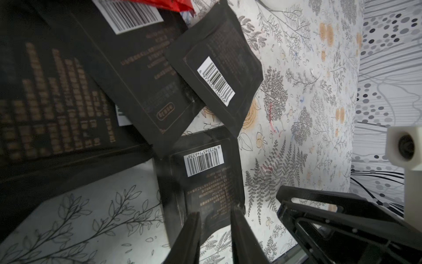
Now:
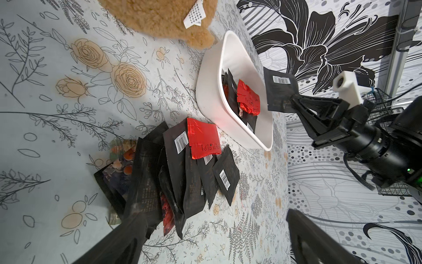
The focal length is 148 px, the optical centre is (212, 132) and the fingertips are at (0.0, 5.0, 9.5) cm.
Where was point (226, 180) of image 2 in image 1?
[223, 84]
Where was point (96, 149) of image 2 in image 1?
out of view
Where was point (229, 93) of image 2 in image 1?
out of view
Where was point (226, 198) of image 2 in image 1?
[224, 123]
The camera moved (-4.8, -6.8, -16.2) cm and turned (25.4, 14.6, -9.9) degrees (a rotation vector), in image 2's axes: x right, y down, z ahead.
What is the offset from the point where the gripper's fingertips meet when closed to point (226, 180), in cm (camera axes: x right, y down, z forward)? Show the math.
Match in image 1: (223, 84)
Lens distortion: small
Corrected for the turn = (223, 84) rotated by (-25.4, -14.6, 9.9) degrees = (187, 150)
Shift in x = 187 - 226 = -39 px
Pixels from centre = 187 - 212 = -25 px
Depth = (focal length * move right - pixels from centre * move ahead) / shift = (148 * (-4.8) - (-25) * (-16.2)) / (-39) = (-710.4 - 405) / (-39) = -1115.4 / (-39) = 28.6 cm
Right of the camera ≈ 2.7 cm
Down from the camera ≈ 8.6 cm
From the fingertips = (right, down, depth) - fingertips = (2.7, 8.6, 28.6) - (0.0, 5.0, 9.5) = (2.7, 3.6, 19.1) cm
Between the fingers? no
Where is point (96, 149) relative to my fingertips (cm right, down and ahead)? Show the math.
Match in image 1: out of view, so can't triangulate
Depth ≈ 14.1 cm
Right of the camera = (x - centre x) * depth / focal length = (96 - 212) * 14.1 / 148 = -11.1 cm
Down from the camera = (y - centre y) * depth / focal length = (149 - 132) * 14.1 / 148 = 1.6 cm
From the fingertips = (right, down, depth) - fingertips = (-11.1, 1.6, 14.1) - (0.0, 5.0, 9.5) = (-11.1, -3.4, 4.6) cm
Between the fingers? no
